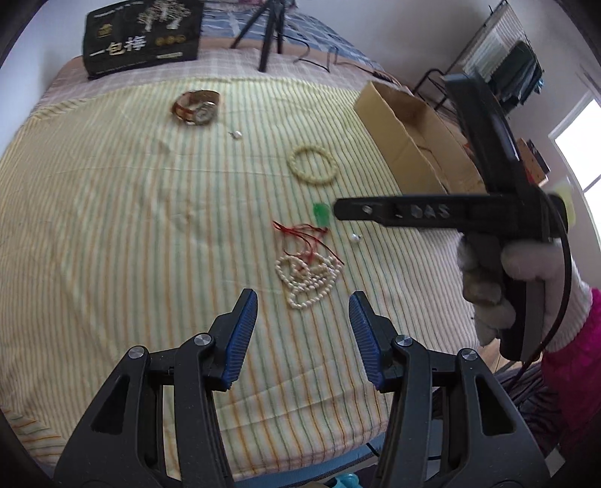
the spot at pixel (x=252, y=101) camera depth (cm): 27.7
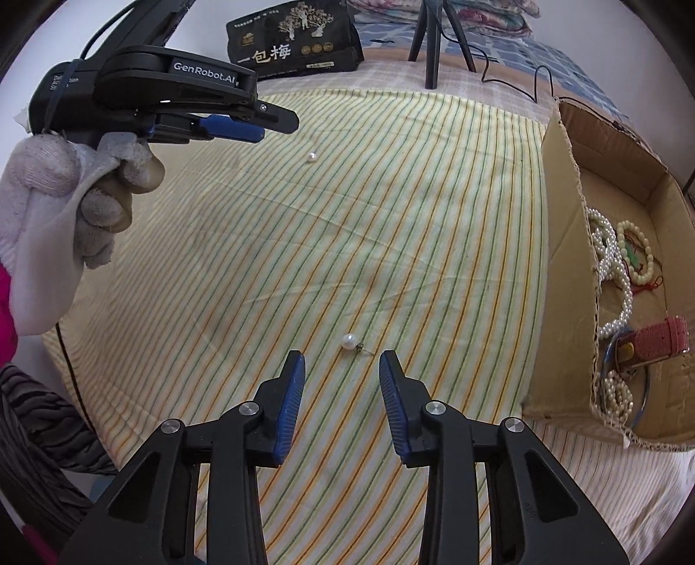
the spot at pixel (x=524, y=191) camera depth (cm): 16.7
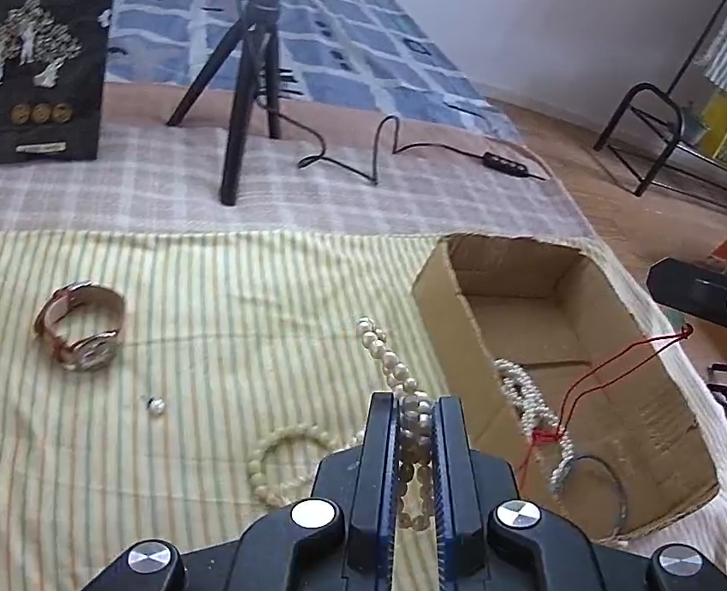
the spot at pixel (x=352, y=434) camera depth (cm): 33.0
